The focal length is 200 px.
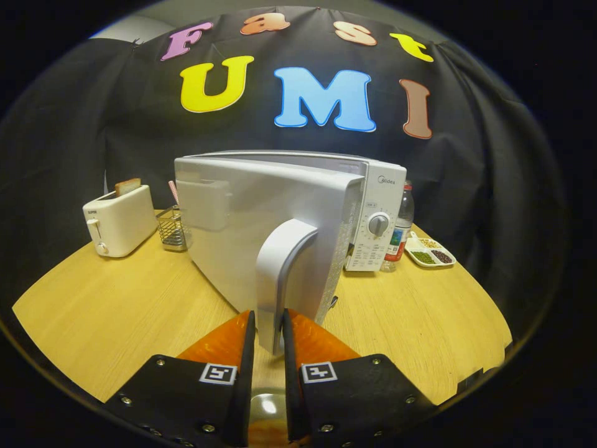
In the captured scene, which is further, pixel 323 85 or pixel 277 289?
pixel 323 85

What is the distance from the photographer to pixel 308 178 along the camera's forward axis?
118mm

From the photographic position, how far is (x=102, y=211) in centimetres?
29.4

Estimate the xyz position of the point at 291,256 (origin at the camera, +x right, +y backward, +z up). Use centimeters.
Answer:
(-0.4, -11.1, -2.0)

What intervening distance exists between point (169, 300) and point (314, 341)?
296 millimetres

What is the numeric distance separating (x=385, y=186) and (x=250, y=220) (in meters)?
0.237

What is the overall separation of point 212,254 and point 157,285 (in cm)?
18.1

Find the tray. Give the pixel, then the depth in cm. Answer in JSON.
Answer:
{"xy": [429, 252], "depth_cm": 46.5}

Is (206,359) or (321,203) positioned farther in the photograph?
(321,203)

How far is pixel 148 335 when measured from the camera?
0.194m

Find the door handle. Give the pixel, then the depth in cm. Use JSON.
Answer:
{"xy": [282, 274], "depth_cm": 11.0}

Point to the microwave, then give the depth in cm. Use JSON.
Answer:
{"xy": [373, 211], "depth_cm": 32.5}

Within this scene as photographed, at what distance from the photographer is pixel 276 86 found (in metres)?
0.557

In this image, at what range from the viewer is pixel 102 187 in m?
0.614

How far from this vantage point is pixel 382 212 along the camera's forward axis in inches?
12.82

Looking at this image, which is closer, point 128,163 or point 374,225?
point 374,225

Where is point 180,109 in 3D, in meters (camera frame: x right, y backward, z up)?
(-0.434, -0.570, 0.525)

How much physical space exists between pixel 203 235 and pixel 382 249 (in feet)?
1.015

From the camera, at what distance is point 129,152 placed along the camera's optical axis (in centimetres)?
60.6

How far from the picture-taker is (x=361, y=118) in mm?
587
